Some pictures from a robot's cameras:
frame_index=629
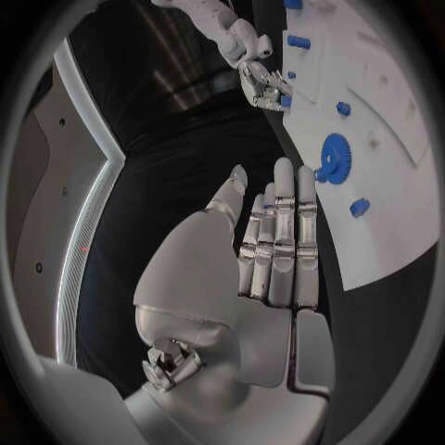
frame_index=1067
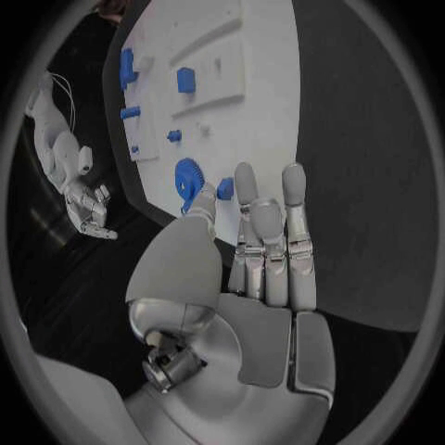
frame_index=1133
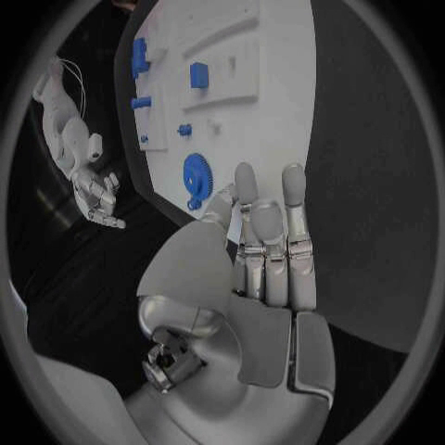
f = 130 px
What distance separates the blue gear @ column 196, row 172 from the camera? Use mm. 163
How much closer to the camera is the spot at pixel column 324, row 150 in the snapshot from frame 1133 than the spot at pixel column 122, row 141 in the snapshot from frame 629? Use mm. 1072
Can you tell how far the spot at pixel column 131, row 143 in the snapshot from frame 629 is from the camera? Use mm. 1224
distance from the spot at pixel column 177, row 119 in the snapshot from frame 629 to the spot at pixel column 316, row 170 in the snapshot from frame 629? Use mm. 1478
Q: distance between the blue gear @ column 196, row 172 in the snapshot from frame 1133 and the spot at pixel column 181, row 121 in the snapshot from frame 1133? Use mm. 70
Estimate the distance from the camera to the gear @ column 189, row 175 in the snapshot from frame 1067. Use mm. 162
